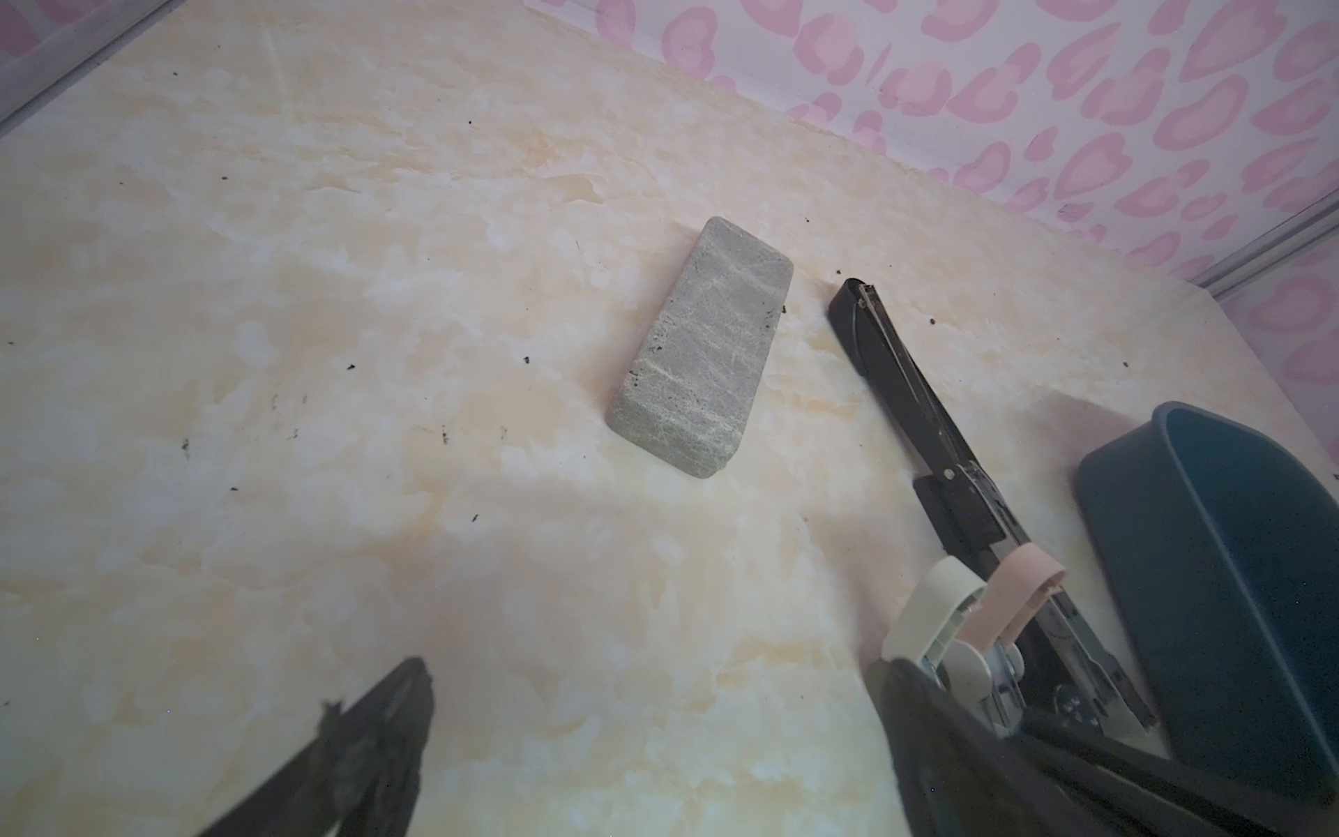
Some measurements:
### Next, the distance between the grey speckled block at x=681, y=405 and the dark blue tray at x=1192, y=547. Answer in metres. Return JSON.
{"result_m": 0.308}

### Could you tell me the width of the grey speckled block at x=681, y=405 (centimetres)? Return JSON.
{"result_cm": 6.3}

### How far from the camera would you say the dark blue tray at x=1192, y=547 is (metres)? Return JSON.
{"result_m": 0.267}

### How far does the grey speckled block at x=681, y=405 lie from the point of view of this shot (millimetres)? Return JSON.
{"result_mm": 228}

